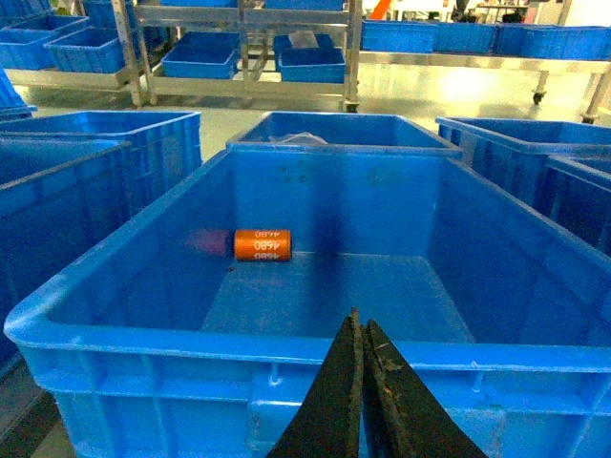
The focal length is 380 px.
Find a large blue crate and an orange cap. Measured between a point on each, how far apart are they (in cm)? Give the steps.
Large blue crate: at (164, 343), depth ≈ 15.1 cm
Orange cap: at (253, 245), depth ≈ 54.4 cm
Offset across the image ≈ 3.8 cm
Depth offset = 54.4 − 15.1 = 39.3 cm
Total distance = √(offset across the image² + depth offset²) = √(3.8² + 39.3²) = 39.5 cm
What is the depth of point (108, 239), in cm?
24.2
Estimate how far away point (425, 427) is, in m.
0.064
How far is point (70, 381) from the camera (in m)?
0.166
